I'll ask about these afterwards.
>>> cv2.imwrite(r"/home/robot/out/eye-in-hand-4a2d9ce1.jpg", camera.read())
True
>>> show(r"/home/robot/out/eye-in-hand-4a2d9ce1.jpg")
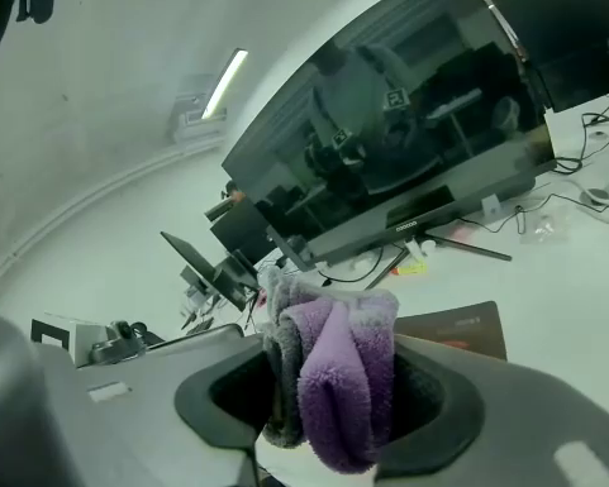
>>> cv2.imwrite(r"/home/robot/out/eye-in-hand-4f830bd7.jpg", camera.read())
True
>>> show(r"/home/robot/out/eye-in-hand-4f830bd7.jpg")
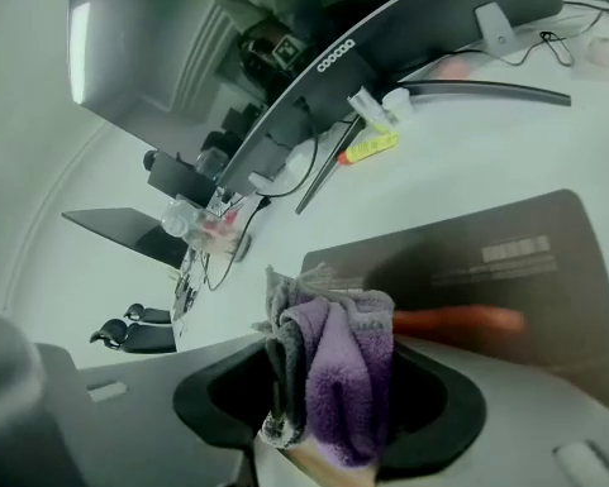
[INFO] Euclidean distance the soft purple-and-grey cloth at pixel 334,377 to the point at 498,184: 0.146 metres
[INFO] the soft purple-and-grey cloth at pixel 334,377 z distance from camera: 0.062 metres
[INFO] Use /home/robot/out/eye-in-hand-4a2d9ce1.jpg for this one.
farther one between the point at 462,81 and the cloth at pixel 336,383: The point at 462,81
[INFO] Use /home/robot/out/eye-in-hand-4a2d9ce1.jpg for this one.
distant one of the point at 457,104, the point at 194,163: The point at 194,163
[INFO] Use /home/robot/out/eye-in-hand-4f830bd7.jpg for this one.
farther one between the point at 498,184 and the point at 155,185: The point at 155,185
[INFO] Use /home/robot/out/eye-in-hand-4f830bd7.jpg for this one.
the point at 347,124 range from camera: 0.291 metres
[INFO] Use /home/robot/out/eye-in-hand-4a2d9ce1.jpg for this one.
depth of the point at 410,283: 0.367 metres
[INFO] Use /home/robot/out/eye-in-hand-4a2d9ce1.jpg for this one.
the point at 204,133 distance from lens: 3.278 metres
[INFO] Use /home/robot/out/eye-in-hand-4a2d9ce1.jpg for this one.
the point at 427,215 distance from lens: 0.319 metres
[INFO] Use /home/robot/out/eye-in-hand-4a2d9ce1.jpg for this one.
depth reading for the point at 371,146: 0.298 metres
